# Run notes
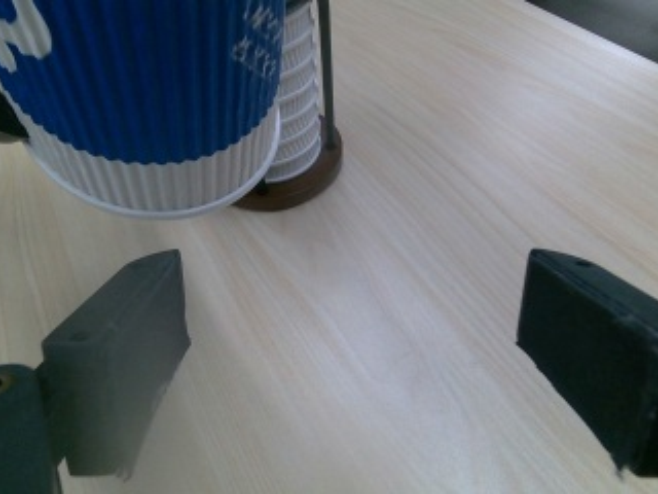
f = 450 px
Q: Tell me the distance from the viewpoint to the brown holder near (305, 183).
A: 30.7 cm.
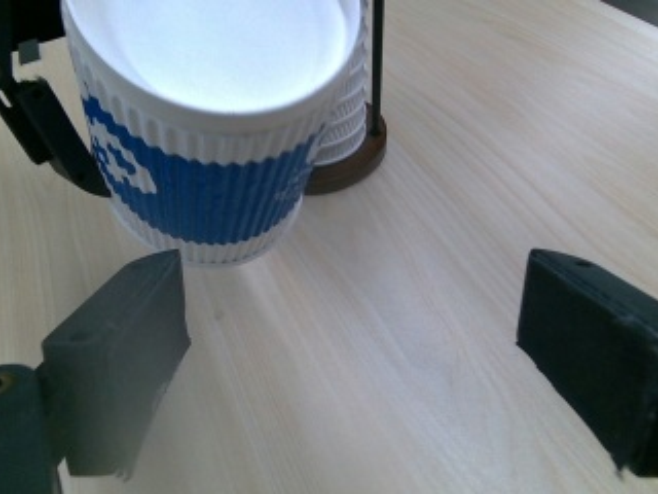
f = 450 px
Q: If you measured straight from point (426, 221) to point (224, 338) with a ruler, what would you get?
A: 14.5 cm.
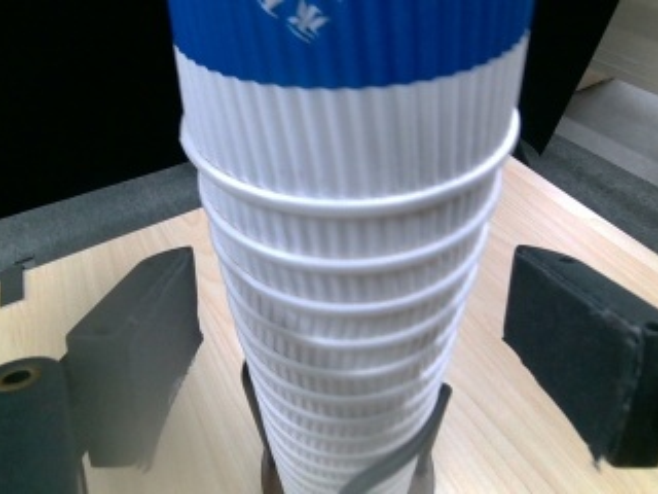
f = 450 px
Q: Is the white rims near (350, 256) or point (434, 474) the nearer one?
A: The white rims near (350, 256).
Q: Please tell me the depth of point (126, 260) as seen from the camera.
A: 42.5 cm.
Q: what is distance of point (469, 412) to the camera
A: 31.3 cm.
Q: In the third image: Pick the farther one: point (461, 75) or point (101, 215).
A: Point (101, 215).
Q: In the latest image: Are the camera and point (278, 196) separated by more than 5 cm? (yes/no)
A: Yes.
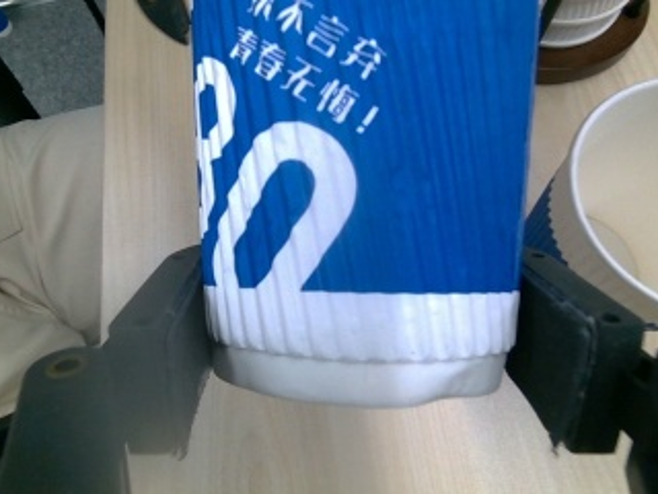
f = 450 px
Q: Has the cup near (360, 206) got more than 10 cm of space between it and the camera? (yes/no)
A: No.
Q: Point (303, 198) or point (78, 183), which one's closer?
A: Point (303, 198).
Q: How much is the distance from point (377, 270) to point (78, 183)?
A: 33.8 cm.
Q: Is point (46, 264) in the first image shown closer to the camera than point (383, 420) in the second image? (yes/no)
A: No.
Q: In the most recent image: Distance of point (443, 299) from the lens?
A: 6.9 cm.
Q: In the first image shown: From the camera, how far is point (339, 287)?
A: 26.9 cm.
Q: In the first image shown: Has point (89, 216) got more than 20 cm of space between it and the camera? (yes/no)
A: Yes.
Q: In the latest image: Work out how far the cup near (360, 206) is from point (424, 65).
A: 2.2 cm.
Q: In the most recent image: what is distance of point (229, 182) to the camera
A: 7.0 cm.
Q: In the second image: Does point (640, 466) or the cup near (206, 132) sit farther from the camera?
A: The cup near (206, 132).
